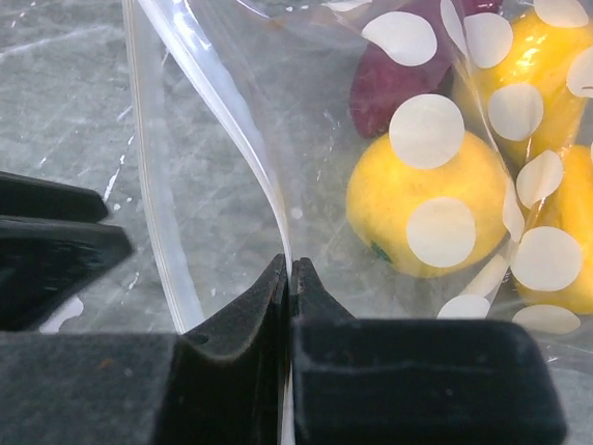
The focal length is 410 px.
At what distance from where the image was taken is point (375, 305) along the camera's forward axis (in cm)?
23.9

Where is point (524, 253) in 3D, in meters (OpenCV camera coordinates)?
(0.102, 0.014, 0.178)

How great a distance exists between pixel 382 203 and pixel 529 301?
81mm

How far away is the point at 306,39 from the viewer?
274 mm

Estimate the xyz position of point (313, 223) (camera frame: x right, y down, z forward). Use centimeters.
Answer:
(1.0, 0.1, 24.9)

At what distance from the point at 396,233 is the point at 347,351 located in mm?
151

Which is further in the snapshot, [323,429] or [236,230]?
[236,230]

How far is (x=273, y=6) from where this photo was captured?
28.1 cm

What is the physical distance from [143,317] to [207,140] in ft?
0.378

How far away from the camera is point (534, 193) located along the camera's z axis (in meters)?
0.181

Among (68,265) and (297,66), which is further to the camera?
(297,66)

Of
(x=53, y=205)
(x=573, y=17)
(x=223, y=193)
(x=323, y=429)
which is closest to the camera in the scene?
(x=323, y=429)

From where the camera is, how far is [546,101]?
0.190 m

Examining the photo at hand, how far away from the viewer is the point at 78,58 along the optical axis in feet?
0.907

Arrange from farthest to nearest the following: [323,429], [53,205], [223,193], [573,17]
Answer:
1. [223,193]
2. [573,17]
3. [53,205]
4. [323,429]

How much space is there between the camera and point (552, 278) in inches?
6.91

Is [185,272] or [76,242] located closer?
[76,242]

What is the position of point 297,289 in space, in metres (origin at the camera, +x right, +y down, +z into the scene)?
(0.000, 0.018, 0.109)

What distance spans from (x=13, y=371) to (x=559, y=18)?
247mm

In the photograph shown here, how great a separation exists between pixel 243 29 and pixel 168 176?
0.373 feet

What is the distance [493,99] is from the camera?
0.199 meters

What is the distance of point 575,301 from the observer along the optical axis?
0.178 metres

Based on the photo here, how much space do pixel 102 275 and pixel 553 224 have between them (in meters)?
0.188
